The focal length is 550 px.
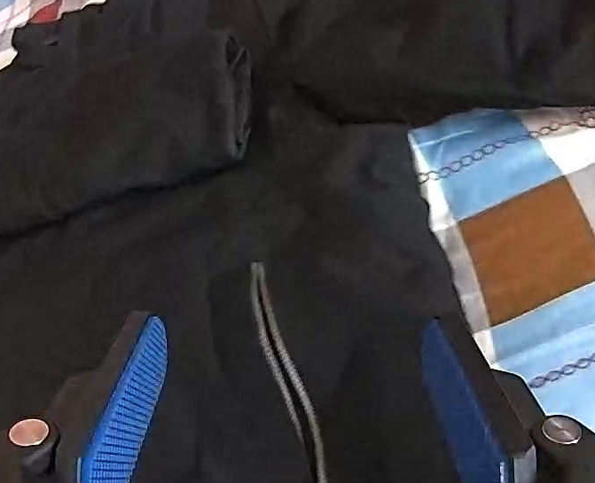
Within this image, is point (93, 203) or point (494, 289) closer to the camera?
point (494, 289)

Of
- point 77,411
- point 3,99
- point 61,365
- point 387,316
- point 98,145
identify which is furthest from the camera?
point 3,99

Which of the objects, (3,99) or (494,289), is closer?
(494,289)

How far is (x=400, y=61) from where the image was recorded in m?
0.327

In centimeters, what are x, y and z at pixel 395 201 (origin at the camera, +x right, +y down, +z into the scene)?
(5.4, -2.1, 29.6)

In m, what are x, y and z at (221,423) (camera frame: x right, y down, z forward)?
(-0.036, 0.088, 0.253)

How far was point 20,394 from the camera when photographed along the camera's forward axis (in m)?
0.285

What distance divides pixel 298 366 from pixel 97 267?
0.149 meters

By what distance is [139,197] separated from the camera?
361 mm

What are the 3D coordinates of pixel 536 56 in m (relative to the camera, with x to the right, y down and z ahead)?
(0.150, -0.113, 0.306)

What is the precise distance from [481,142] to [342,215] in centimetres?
10.8

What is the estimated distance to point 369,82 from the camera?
13.08 inches

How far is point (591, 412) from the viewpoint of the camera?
0.217 metres

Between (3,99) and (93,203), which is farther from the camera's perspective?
(3,99)

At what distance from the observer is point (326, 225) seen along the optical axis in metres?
0.296

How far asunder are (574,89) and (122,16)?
1.353 feet

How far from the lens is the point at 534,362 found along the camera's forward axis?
0.243 m

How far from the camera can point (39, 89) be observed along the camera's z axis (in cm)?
48.7

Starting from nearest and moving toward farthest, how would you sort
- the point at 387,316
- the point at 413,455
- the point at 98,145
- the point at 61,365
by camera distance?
the point at 413,455
the point at 387,316
the point at 61,365
the point at 98,145

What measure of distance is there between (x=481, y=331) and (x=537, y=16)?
0.210 m

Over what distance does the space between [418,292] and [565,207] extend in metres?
0.104

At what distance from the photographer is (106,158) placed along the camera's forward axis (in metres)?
0.355

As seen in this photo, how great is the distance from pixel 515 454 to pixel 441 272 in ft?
0.678
